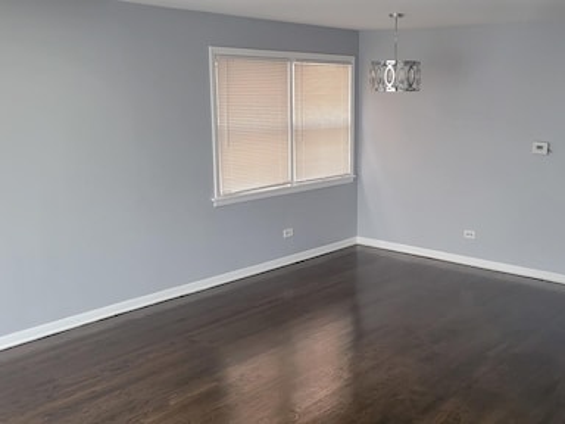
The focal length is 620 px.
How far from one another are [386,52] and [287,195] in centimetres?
178

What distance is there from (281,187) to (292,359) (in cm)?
227

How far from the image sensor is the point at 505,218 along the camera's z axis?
561cm

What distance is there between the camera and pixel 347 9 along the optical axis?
4.61 m

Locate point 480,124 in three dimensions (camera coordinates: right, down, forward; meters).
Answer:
(1.84, -0.82, 5.62)

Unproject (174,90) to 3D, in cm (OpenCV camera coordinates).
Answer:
(-83, -95, 493)

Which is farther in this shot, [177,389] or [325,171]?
[325,171]

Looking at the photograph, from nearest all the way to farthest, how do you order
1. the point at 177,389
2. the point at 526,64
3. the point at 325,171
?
1. the point at 177,389
2. the point at 526,64
3. the point at 325,171

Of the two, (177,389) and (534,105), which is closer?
(177,389)

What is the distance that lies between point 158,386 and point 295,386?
78 centimetres

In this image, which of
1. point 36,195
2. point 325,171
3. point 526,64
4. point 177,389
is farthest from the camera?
point 325,171

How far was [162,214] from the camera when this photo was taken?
501cm

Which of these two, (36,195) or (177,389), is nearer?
(177,389)

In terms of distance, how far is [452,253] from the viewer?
607 centimetres

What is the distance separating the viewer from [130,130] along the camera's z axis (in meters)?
4.71

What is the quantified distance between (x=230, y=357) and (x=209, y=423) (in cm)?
82

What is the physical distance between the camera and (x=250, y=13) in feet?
16.5

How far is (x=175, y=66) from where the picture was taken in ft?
16.1

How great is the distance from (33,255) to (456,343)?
2.89 metres

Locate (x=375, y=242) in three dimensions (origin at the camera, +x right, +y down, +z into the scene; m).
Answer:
(1.02, 0.33, 6.70)

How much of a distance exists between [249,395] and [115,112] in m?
2.32

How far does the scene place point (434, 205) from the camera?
6112 millimetres

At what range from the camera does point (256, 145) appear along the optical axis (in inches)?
221
